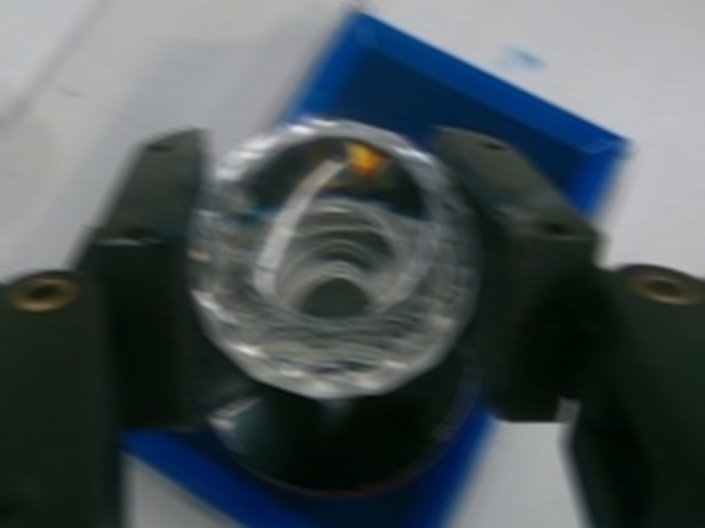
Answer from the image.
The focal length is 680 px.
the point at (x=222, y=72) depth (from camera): 0.198 m
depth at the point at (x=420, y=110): 0.184 m
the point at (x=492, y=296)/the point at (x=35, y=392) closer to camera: the point at (x=35, y=392)
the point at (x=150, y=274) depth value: 0.078 m
